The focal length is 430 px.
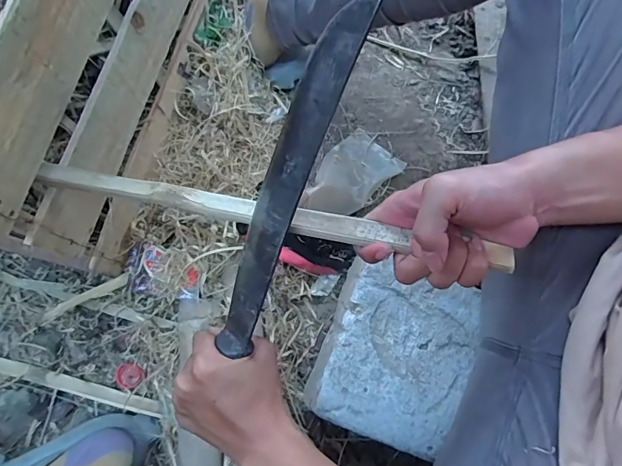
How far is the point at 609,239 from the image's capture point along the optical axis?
326 millimetres

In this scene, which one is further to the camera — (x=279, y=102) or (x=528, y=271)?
(x=279, y=102)

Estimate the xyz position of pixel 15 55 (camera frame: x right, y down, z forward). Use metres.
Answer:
(-0.207, -0.124, 0.302)

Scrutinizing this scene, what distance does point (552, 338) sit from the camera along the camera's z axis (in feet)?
1.069

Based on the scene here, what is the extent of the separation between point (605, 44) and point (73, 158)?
449mm

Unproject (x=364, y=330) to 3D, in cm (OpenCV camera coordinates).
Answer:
(5.8, 10.6, 46.8)

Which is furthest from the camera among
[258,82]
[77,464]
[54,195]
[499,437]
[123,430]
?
[258,82]

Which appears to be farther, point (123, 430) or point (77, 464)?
point (123, 430)

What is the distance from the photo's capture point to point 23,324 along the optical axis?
1.882ft

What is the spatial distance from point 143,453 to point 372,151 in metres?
0.497

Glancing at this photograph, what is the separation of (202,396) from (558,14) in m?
0.401

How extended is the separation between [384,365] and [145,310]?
1.026ft

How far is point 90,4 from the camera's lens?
366 mm

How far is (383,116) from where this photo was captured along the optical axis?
652 mm

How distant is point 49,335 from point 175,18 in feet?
1.445

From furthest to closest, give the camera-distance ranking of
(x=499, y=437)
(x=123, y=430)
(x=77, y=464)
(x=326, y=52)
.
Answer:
(x=123, y=430) → (x=77, y=464) → (x=499, y=437) → (x=326, y=52)

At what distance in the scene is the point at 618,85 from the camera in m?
0.315

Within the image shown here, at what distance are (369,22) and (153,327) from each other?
460 millimetres

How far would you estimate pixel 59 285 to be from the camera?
585 millimetres

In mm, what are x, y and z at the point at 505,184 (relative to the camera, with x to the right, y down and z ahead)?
(124, -31, 275)

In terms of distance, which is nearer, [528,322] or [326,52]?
[326,52]

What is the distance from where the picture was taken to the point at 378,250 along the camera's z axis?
0.323m

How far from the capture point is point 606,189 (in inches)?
11.53
